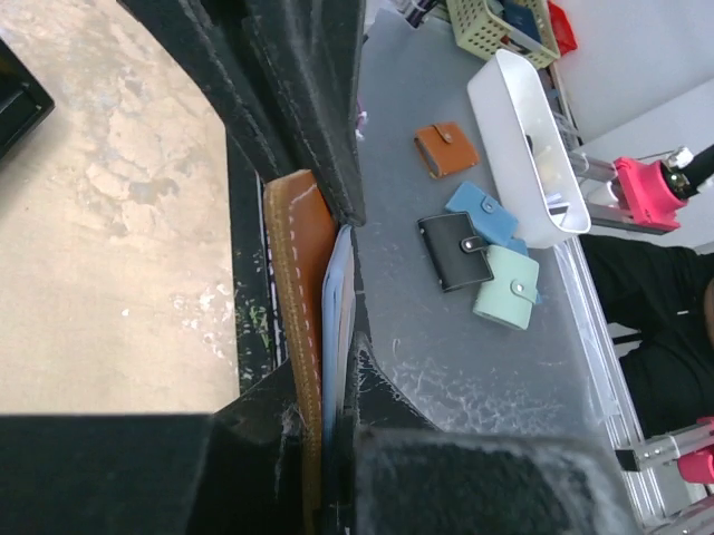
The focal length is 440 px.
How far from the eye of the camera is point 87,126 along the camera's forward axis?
0.420 meters

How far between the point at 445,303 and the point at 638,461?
0.373m

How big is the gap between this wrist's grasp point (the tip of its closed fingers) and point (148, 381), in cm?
29.2

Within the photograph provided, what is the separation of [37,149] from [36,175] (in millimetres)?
27

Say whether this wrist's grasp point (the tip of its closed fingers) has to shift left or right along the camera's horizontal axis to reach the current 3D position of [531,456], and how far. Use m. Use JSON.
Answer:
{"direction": "right", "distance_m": 0.021}

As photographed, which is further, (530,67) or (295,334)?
(530,67)

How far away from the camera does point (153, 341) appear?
384 millimetres

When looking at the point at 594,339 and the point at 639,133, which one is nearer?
the point at 594,339

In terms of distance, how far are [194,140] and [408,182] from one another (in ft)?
0.944

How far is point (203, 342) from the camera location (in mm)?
406

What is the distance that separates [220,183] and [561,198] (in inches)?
20.81

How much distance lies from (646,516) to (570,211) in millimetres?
462

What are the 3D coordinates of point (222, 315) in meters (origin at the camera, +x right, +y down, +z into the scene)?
(-0.137, 0.044, 0.423)

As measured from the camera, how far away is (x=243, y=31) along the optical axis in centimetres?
8.5

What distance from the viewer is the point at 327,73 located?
0.089 m

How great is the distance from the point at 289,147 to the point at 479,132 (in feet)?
2.349

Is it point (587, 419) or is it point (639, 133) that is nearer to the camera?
point (587, 419)

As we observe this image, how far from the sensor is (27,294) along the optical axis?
1.142ft

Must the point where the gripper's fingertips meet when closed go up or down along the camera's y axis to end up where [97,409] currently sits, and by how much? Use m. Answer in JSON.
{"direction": "down", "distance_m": 0.087}

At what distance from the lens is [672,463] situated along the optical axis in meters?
0.709

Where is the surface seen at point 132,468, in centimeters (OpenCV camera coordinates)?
(-1.6, 1.4, 3.0)

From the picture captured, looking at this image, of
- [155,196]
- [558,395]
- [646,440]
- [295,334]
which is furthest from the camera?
[646,440]

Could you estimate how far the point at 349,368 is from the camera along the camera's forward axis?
0.106m

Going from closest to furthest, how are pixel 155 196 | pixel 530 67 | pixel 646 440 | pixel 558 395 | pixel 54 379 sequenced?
pixel 54 379
pixel 155 196
pixel 558 395
pixel 646 440
pixel 530 67

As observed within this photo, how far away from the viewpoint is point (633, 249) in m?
1.088

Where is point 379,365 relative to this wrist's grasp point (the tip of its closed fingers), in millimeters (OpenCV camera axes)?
(27, 80, 339)

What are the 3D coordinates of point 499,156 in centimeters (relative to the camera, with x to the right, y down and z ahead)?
(22.2, -18.7, 70.3)
